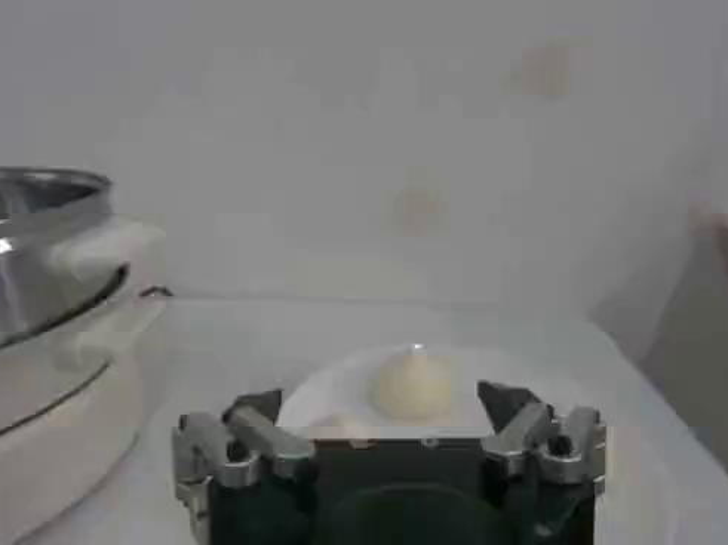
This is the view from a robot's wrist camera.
Query: From this vantage point, how far off is point [269, 320] in meters?
Result: About 0.707 m.
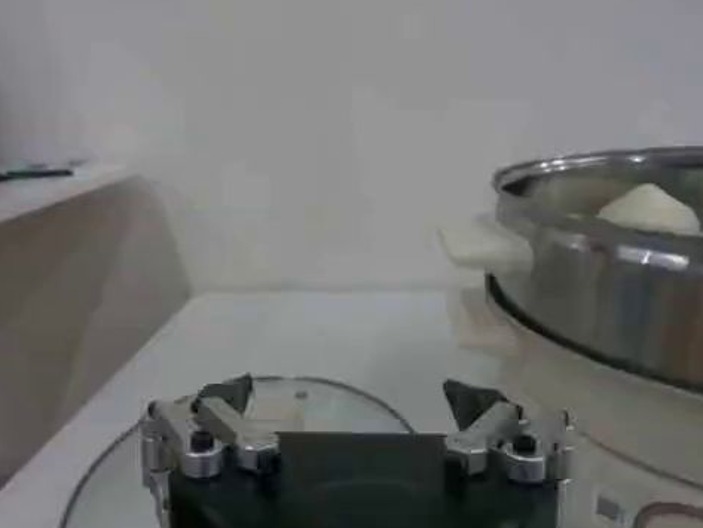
Query: From this vantage point, how far off is point [410, 61] in meters?
Result: About 0.640 m.
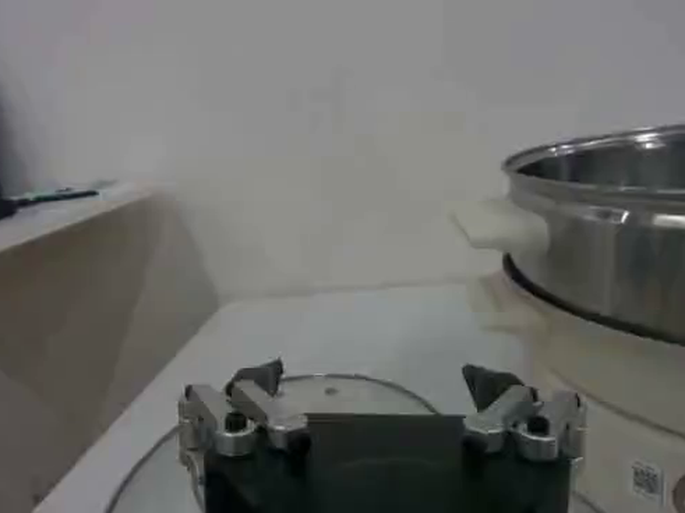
Query: From this vantage point, how far off is point [621, 222] in meters?
Result: About 0.213 m.
